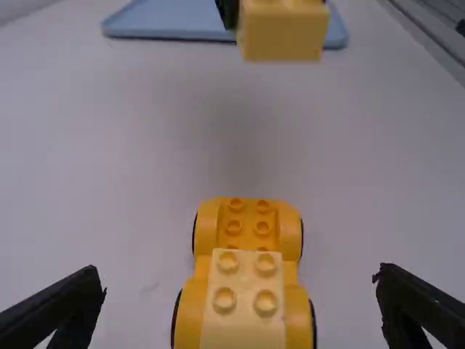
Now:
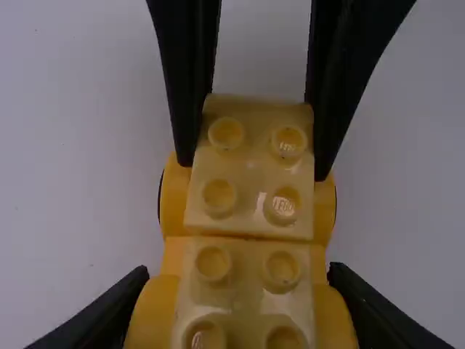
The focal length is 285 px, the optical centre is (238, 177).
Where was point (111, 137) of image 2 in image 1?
[172, 184]
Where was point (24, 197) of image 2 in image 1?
[116, 218]
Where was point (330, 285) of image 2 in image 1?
on the gripper
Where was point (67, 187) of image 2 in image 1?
[144, 214]
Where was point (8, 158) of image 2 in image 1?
[105, 194]
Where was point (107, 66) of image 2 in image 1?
[168, 137]
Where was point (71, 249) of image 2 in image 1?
[147, 252]
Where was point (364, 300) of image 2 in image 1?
on the gripper
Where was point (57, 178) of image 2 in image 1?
[137, 208]
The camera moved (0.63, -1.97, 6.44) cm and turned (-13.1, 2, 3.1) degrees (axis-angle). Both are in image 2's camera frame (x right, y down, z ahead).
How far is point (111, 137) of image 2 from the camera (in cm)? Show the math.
Same point in image 1: (172, 184)
Lens distortion: small
Without the rotation = (172, 184) rotated by (13.1, -2, -3.1) degrees = (159, 122)
Shift in x = 159 − 111 = 48 px
Pixels from centre = 159 − 238 = -79 px
Depth = (focal length × move right − pixels from centre × move ahead) ÷ shift = (285 × 0.63 − (-79) × 6.44) ÷ 48 = (179.55 − (-508.76)) ÷ 48 = 688.31 ÷ 48 = 14.3 cm
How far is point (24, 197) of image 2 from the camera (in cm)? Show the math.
Same point in image 1: (116, 218)
Lens distortion: small
Without the rotation = (116, 218) rotated by (13.1, -2, -3.1) degrees = (106, 160)
Shift in x = 106 − 24 = 82 px
Pixels from centre = 106 − 238 = -132 px
Depth = (focal length × move right − pixels from centre × move ahead) ÷ shift = (285 × 0.63 − (-132) × 6.44) ÷ 82 = (179.55 − (-850.08)) ÷ 82 = 1029.63 ÷ 82 = 12.6 cm
